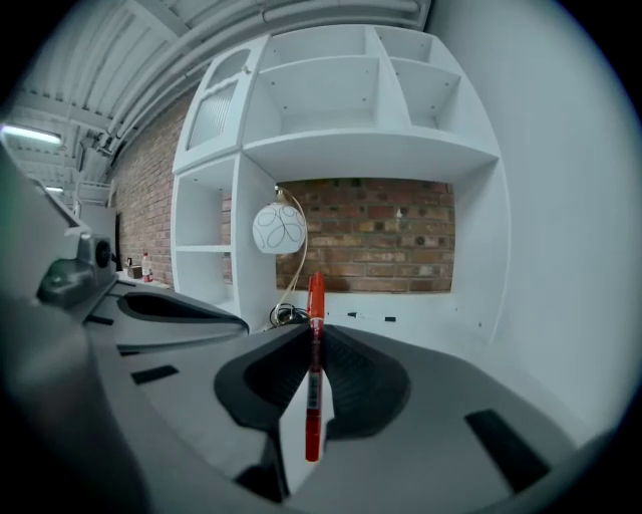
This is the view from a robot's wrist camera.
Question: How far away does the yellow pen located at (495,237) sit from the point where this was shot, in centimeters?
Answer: Not in frame

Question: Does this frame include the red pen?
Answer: Yes

